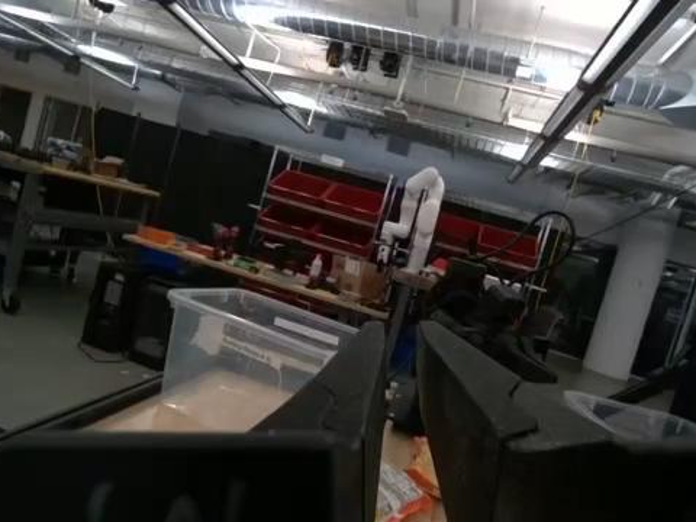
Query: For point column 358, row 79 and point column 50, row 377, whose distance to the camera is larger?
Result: point column 358, row 79
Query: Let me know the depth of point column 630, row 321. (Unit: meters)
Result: 4.75 metres
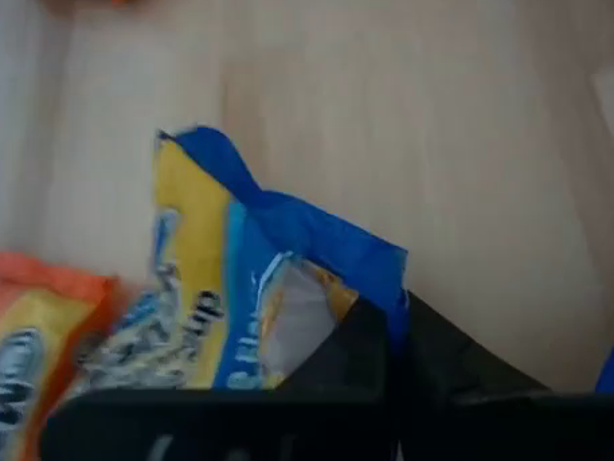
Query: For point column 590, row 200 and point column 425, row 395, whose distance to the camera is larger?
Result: point column 590, row 200
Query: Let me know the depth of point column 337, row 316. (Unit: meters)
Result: 0.10 metres
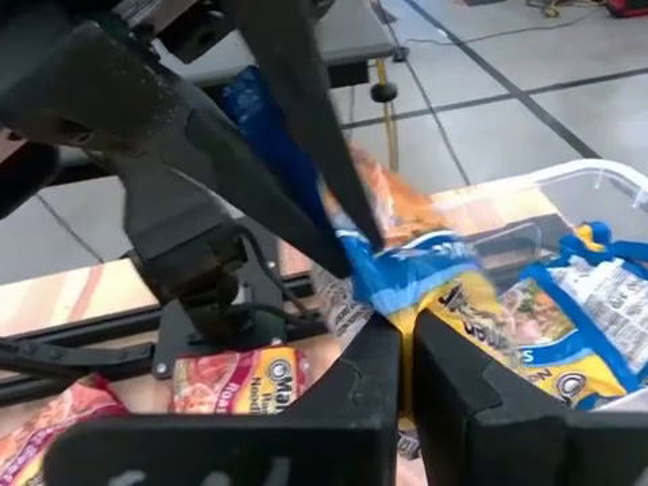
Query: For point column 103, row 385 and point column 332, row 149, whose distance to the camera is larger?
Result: point column 103, row 385
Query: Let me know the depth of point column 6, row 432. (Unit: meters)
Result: 0.43 metres
